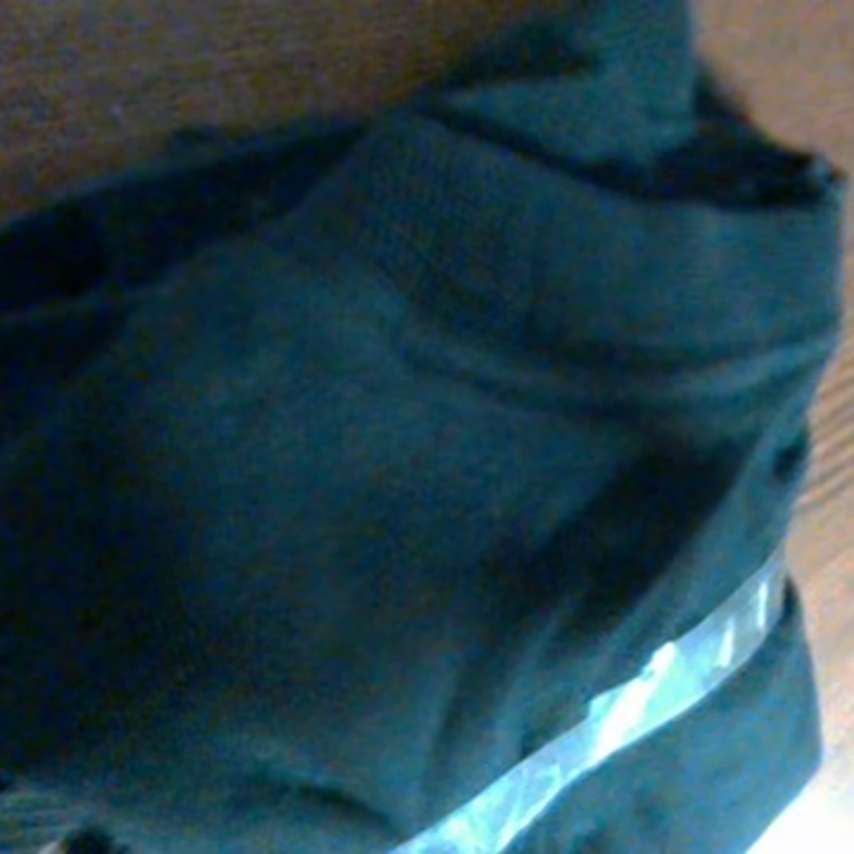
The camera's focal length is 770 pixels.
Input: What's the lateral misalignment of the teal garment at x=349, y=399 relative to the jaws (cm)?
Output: 1.9 centimeters left
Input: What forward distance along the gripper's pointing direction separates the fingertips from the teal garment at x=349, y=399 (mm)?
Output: 11 millimeters
